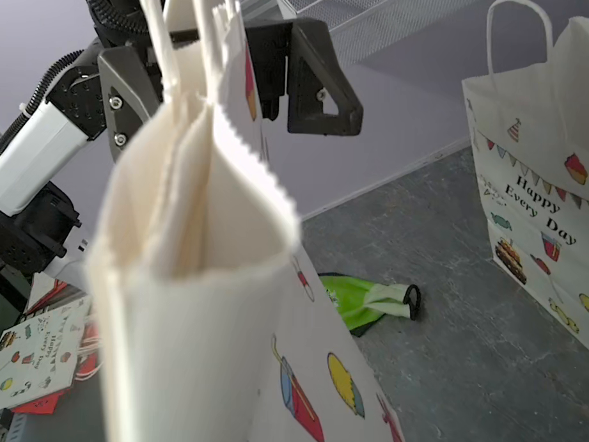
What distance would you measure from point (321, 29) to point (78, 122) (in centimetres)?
21.0

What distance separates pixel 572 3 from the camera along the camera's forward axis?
2.606 ft

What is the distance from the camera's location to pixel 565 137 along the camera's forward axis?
0.415 m

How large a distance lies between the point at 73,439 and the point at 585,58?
85.6cm

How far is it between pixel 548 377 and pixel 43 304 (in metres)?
0.993

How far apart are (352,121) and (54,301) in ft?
3.361

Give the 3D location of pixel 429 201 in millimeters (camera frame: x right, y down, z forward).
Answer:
(205, -34, 795)

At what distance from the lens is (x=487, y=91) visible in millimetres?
495

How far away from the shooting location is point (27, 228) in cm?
45.7

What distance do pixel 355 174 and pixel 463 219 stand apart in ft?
0.623

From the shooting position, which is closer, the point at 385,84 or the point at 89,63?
the point at 89,63

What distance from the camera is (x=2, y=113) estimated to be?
666 millimetres

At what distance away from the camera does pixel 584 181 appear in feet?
1.382

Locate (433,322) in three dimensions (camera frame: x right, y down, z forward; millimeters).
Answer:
(167, 120, 656)

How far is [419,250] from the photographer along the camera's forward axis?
0.740 meters

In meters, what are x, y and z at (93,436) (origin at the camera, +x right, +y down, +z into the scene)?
(-0.337, 0.340, 0.699)

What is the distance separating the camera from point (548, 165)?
45.3 centimetres

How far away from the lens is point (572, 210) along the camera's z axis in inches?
18.01

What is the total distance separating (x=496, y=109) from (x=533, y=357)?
27.4cm
